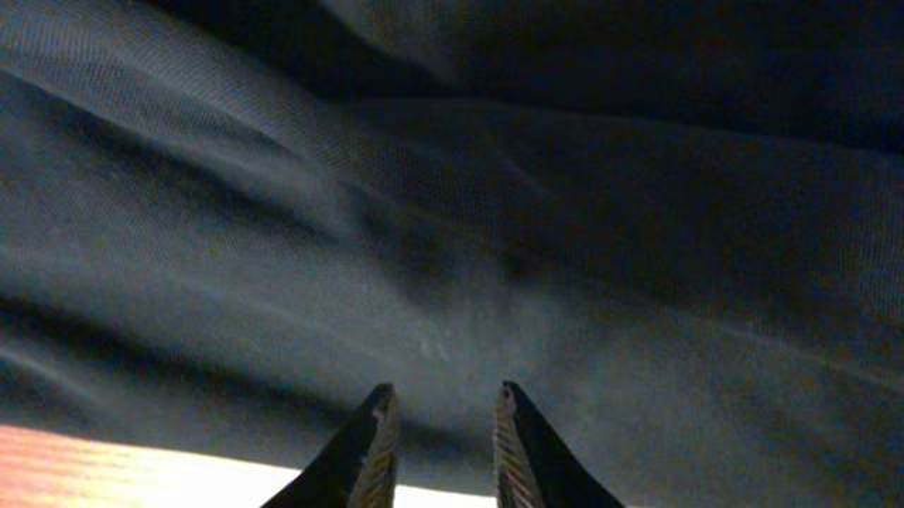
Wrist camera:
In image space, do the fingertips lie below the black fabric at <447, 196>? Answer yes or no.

yes

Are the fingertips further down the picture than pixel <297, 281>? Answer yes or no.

yes

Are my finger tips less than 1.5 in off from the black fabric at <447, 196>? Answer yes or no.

no

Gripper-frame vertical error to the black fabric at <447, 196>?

1.4 in up

